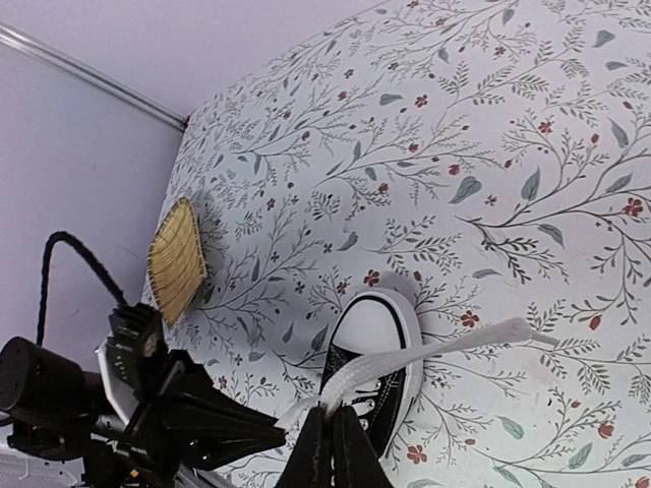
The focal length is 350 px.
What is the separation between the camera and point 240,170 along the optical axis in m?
0.543

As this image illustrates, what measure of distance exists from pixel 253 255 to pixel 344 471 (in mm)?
407

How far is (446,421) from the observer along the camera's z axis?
243 mm

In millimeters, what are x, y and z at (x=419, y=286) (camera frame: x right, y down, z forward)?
(81, 39, 296)

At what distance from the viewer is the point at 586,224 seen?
0.706ft

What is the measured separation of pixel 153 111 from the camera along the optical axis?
75.8cm

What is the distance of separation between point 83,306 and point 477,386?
75.8 centimetres

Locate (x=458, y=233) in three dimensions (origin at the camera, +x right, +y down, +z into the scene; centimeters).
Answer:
(11.4, -0.7, 28.6)

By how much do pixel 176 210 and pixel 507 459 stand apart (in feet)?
1.995

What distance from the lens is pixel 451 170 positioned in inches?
12.08

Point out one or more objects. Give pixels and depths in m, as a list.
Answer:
- ribbed woven mat (175, 260): 0.585 m

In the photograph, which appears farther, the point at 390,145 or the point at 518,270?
the point at 390,145

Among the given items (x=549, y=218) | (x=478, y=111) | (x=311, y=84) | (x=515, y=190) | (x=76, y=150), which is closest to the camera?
(x=549, y=218)

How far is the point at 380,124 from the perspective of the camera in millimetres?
379

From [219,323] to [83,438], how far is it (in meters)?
0.257

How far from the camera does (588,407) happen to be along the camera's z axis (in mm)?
177

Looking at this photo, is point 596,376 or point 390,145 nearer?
point 596,376

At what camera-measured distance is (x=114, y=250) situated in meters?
0.695
